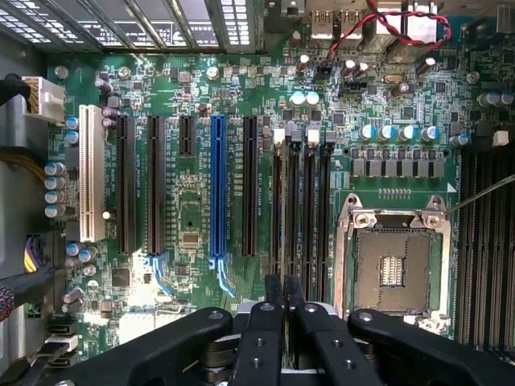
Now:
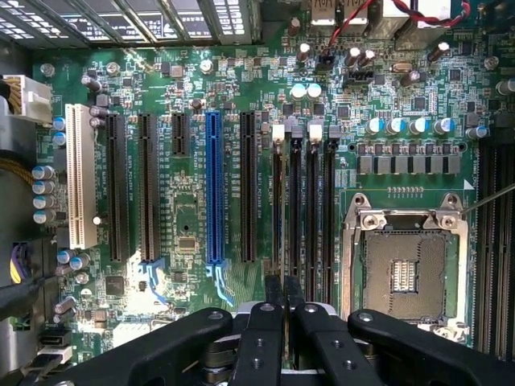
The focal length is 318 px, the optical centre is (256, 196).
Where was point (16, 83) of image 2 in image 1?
[34, 84]
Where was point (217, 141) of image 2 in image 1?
[222, 142]
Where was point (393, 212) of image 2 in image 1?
[383, 212]
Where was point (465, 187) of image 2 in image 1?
[448, 190]
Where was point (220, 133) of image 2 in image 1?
[225, 135]
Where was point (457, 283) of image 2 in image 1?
[440, 278]
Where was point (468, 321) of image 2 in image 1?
[450, 313]
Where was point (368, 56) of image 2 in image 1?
[362, 68]
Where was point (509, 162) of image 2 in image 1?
[488, 167]
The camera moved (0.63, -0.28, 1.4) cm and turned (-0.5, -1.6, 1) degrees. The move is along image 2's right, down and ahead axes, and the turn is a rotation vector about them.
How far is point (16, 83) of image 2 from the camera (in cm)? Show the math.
Match in image 1: (34, 84)
Lens distortion: small
Corrected for the turn = (34, 84) rotated by (0.5, 1.6, -1) degrees = (44, 87)
Shift in x = 44 - 16 = 28 px
Pixels from centre = 44 - 256 = -212 px
Depth = (focal length * move right - pixels from centre * move ahead) / shift = (318 * 0.63 - (-212) * 1.4) / 28 = (200.34 - (-296.8)) / 28 = 497.14 / 28 = 17.8 cm
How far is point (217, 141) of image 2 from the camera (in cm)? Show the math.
Match in image 1: (222, 142)
Lens distortion: small
Corrected for the turn = (222, 142) rotated by (0.5, 1.6, -1) degrees = (230, 140)
Shift in x = 230 - 217 = 13 px
Pixels from centre = 230 - 256 = -26 px
Depth = (focal length * move right - pixels from centre * move ahead) / shift = (318 * 0.63 - (-26) * 1.4) / 13 = (200.34 - (-36.4)) / 13 = 236.74 / 13 = 18.2 cm
